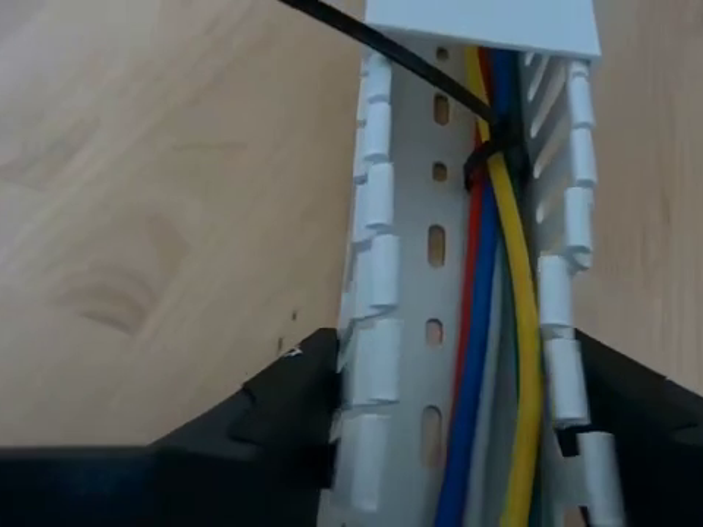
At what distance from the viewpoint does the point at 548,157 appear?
0.097 metres

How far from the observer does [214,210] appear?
13.8 centimetres

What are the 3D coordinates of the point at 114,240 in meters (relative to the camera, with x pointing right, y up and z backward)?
(-0.063, 0.006, -0.133)

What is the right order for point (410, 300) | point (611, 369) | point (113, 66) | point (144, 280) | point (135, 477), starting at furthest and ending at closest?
point (113, 66), point (144, 280), point (410, 300), point (611, 369), point (135, 477)

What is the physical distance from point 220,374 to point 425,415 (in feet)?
0.168

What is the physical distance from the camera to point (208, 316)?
12.5 centimetres

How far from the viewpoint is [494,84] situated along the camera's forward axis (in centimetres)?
11.6

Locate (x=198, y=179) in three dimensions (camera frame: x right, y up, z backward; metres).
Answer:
(-0.044, 0.024, -0.142)

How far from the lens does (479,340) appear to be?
0.101m

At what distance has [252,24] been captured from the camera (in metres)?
0.171

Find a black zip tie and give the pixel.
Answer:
[484,154]

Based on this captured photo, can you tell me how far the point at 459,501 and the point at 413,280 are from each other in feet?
0.155

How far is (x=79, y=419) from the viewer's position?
0.114 metres

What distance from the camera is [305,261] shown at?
0.432ft

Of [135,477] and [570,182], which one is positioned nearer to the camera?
[135,477]

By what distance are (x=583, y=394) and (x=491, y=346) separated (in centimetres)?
2.5

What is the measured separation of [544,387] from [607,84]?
0.134 m

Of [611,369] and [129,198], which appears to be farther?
[129,198]

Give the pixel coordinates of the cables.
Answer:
(497, 293)
